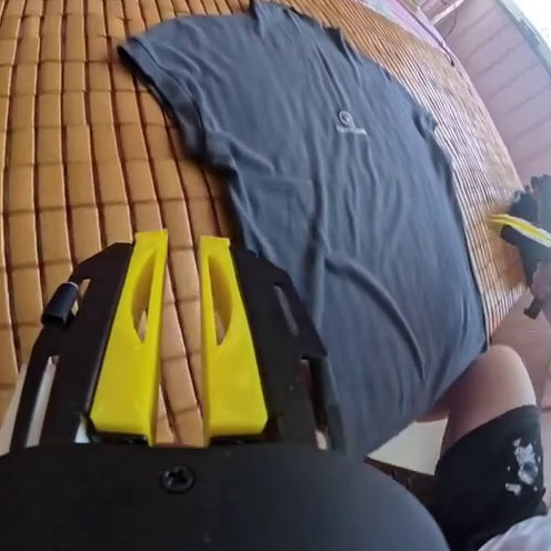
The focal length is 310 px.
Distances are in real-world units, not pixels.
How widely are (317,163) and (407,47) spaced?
69.3 cm

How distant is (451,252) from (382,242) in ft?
0.619

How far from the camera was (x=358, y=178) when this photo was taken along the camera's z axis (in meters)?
0.385

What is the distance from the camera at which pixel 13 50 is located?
17.1 cm

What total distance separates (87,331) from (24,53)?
0.302m

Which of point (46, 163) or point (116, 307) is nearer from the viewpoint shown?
point (116, 307)

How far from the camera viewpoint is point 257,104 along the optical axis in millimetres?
317

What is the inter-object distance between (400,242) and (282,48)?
1.016 feet

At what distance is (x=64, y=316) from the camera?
0.234 ft

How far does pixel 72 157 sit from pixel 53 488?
0.237 m

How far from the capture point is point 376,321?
344 millimetres

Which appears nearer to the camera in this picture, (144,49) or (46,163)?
(46,163)

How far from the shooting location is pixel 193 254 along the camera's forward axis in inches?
9.58

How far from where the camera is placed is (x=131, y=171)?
223mm

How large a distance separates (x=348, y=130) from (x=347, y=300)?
234 millimetres

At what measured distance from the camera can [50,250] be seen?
179 mm

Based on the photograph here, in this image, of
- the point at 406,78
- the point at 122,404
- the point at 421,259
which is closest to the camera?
the point at 122,404

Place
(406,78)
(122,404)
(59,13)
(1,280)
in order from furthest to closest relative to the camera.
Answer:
(406,78), (59,13), (1,280), (122,404)

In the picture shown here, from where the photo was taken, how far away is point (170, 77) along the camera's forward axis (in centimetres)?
25.8

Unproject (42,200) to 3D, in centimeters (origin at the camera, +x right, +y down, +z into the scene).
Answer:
(-16.6, -5.2, 17.9)

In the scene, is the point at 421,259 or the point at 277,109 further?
the point at 421,259

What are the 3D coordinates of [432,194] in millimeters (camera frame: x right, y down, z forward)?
(266, -122, 490)

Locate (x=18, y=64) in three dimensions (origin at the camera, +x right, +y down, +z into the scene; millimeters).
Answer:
(-222, -190, 174)
